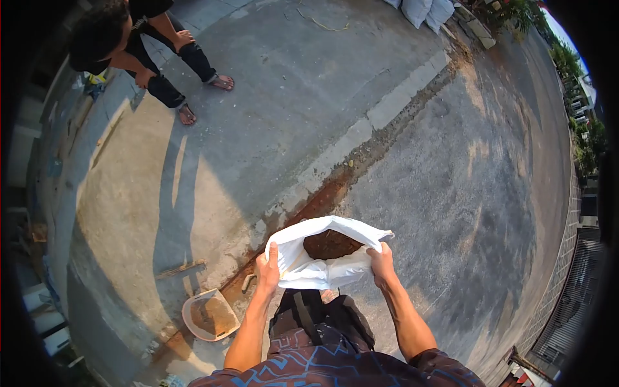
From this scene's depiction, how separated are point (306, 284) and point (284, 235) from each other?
0.18 metres

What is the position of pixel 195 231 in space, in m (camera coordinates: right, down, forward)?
(-0.788, 0.230, 1.175)

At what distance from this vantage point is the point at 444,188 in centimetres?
133.3

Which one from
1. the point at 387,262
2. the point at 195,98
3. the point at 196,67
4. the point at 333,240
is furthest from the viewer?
the point at 195,98

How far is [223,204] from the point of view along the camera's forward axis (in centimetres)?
121.7

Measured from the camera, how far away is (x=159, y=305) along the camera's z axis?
114.2cm

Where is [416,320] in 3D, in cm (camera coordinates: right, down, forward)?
(24.0, 27.9, 34.1)

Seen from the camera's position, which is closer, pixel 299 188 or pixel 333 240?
pixel 333 240

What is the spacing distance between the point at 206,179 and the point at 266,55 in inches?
39.41

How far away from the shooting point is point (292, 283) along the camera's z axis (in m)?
0.49

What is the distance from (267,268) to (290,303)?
0.26 meters

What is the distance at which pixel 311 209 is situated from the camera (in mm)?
1294

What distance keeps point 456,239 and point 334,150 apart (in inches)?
51.44

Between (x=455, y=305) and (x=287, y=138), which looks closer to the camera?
(x=287, y=138)

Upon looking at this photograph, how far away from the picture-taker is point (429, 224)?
4.406 feet

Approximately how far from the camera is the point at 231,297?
123.2cm

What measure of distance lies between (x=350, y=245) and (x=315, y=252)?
0.15m

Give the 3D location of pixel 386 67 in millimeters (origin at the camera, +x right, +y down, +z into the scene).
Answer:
(594, -1030, 1236)

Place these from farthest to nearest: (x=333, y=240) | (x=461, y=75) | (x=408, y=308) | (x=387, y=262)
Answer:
1. (x=461, y=75)
2. (x=333, y=240)
3. (x=387, y=262)
4. (x=408, y=308)

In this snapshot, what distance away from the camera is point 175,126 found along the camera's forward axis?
110.5 centimetres

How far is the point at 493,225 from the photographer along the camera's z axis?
137.9cm

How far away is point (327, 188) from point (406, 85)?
1071 millimetres
